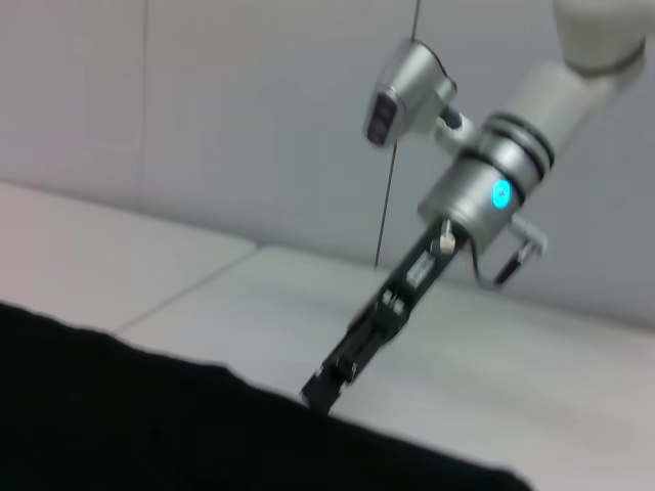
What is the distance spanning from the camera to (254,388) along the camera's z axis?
501mm

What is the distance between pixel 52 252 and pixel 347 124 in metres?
0.41

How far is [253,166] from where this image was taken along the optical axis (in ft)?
2.93

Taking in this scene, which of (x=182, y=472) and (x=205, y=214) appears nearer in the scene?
(x=182, y=472)

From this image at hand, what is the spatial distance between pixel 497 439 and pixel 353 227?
16.58 inches

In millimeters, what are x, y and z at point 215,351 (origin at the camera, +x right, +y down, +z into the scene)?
(-98, 96, 584)

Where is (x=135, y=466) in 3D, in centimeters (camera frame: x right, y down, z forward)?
(-11.8, 14.0, 40.3)

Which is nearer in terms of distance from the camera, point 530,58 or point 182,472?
point 182,472

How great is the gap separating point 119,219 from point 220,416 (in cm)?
55.8

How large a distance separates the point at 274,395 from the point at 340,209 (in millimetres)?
421

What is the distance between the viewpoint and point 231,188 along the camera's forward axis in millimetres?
910

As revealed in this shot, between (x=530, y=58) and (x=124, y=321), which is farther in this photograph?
(x=530, y=58)

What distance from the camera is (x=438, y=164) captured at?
822mm

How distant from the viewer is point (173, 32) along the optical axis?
87.4 cm

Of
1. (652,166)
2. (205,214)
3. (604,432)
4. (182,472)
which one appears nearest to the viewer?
(182,472)

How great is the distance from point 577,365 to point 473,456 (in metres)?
0.25

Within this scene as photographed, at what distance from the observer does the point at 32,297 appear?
63.6 centimetres

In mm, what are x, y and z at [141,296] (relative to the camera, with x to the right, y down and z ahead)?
(-195, 51, 681)

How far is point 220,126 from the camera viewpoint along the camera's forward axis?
89.0 centimetres

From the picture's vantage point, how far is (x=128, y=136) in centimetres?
93.3

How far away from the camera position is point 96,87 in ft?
3.04

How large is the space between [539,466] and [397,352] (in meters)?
0.19

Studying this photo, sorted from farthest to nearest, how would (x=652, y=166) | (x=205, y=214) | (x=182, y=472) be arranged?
(x=205, y=214) → (x=652, y=166) → (x=182, y=472)
